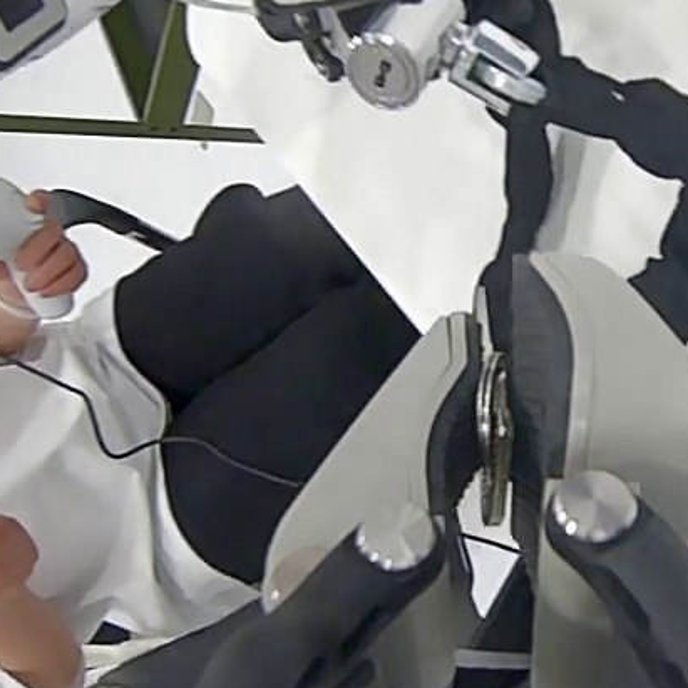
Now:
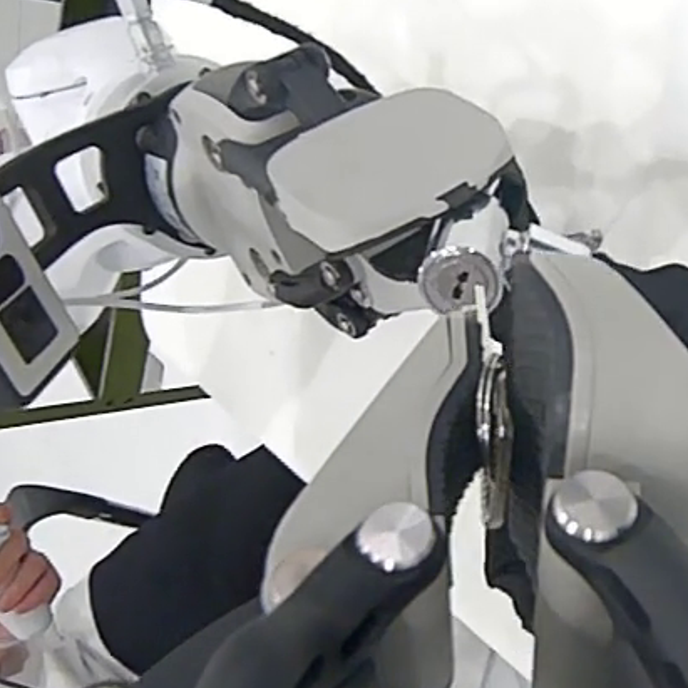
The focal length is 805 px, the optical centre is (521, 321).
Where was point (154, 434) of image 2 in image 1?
[195, 179]
